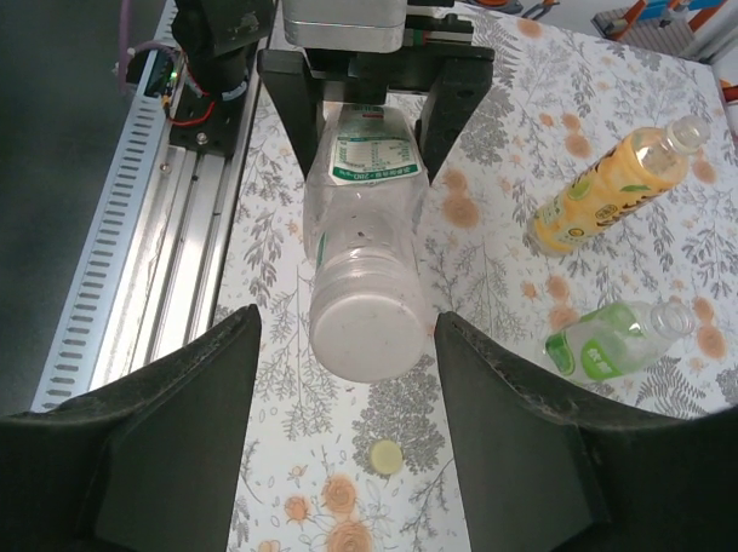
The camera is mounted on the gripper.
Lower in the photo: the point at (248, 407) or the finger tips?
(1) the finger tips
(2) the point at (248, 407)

2

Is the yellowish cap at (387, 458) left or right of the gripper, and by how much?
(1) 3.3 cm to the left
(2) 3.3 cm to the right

2

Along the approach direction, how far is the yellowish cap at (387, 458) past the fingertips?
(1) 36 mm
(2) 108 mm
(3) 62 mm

3

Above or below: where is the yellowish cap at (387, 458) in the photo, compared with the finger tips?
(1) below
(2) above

1

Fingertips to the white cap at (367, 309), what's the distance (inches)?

0.3 in

